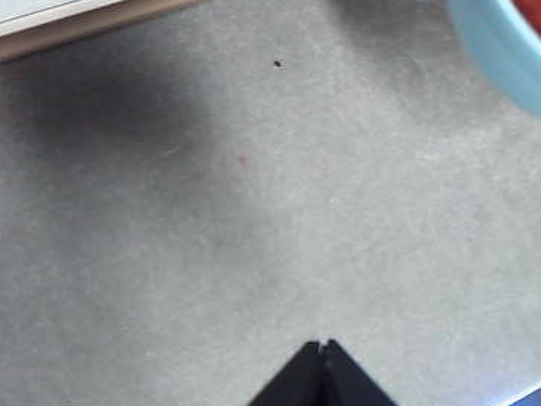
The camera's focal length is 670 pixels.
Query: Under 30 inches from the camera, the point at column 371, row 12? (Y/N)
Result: Y
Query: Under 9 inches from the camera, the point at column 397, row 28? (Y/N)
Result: N
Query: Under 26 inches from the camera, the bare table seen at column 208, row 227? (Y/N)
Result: Y
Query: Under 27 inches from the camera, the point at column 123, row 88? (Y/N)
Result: Y
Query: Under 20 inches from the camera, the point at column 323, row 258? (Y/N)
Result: Y
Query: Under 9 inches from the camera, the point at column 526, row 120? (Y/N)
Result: N
